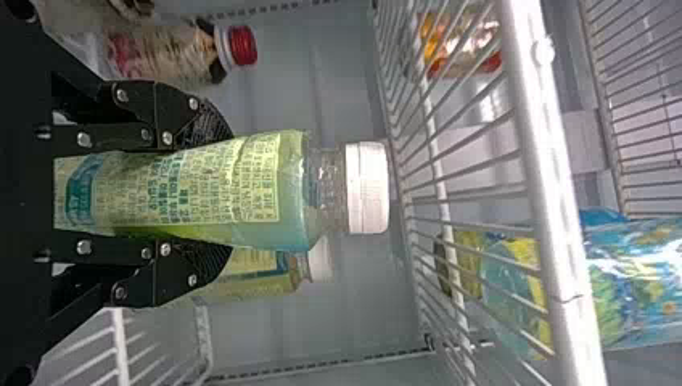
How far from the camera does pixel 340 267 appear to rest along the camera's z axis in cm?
47.1

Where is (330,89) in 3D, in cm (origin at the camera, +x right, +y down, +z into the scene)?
(-2.2, -14.1, 48.3)

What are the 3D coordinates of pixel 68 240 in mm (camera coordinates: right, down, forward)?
(-75, 13, 94)

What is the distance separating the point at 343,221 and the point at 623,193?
1.510 ft

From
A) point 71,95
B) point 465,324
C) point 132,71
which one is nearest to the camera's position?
point 71,95

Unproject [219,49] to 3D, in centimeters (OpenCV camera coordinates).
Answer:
(-11.8, -13.3, 32.3)

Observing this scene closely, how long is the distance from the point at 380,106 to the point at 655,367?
0.405 metres

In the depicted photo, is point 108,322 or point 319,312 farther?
point 319,312

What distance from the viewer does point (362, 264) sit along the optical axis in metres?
0.471

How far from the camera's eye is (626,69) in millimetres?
428

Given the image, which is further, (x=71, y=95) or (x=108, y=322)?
(x=108, y=322)

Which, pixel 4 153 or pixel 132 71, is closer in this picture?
pixel 4 153

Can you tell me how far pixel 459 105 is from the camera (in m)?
0.486

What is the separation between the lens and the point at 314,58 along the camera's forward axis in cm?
48.2

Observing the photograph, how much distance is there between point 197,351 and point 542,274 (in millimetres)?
441

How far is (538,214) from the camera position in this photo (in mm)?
128

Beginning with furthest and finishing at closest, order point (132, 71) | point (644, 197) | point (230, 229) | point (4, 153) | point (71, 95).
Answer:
point (644, 197)
point (132, 71)
point (230, 229)
point (71, 95)
point (4, 153)

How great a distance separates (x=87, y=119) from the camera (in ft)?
0.404

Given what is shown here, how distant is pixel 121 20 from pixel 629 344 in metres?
0.339

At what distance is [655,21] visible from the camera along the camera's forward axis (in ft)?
1.275

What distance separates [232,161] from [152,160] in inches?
1.52

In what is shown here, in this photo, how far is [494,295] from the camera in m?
0.209

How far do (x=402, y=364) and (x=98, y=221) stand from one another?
0.359m
